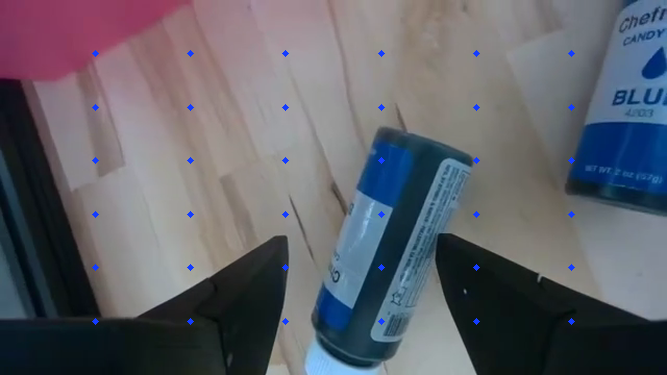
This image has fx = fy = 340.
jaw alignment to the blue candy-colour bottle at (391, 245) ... right: 0.7 centimeters / up: 0.4 centimeters
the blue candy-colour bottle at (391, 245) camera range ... 10.4 centimeters
